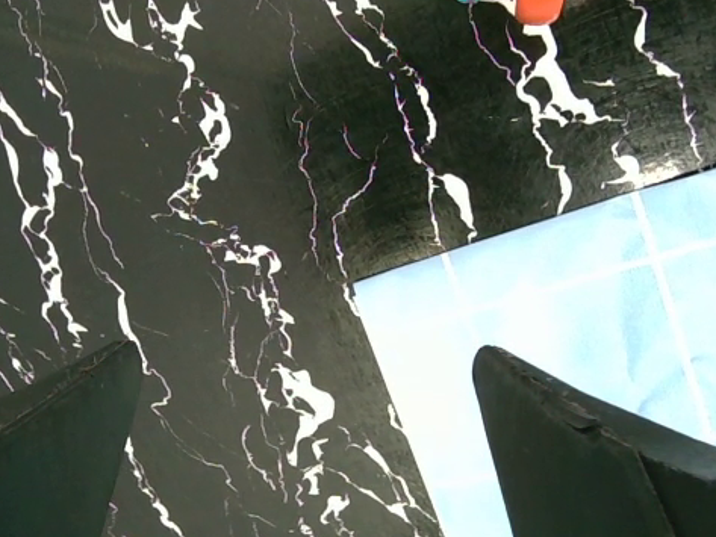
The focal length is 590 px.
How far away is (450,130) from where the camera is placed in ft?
0.88

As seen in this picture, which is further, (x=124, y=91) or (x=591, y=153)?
(x=124, y=91)

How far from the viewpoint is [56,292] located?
33.9 centimetres

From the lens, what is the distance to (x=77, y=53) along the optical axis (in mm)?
306

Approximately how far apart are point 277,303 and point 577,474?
0.727 feet

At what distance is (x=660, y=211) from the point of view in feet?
0.82

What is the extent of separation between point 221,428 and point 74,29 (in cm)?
23.1

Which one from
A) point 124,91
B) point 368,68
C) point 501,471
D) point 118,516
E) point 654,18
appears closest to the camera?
point 501,471

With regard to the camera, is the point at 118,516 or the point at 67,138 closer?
the point at 67,138

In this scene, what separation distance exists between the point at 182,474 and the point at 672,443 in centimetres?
30.9

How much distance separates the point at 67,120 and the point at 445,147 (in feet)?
0.68

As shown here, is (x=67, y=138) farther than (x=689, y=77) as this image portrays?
Yes

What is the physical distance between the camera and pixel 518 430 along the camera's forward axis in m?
0.12

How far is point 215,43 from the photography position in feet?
0.94

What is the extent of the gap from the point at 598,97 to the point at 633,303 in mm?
88

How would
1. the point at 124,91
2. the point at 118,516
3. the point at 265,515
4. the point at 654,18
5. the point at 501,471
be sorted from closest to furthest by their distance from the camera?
the point at 501,471 < the point at 654,18 < the point at 124,91 < the point at 265,515 < the point at 118,516

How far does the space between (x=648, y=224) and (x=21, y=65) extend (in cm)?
32.7

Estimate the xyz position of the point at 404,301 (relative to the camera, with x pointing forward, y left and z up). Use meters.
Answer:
(0.286, -0.022, -0.016)

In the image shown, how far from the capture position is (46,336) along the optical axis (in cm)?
34.8

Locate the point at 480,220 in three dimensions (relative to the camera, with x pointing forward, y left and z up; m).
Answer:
(0.271, -0.055, 0.022)

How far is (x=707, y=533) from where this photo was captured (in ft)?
0.22

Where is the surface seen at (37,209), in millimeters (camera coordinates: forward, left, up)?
(331, 187, 35)

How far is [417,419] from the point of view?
11.66 inches
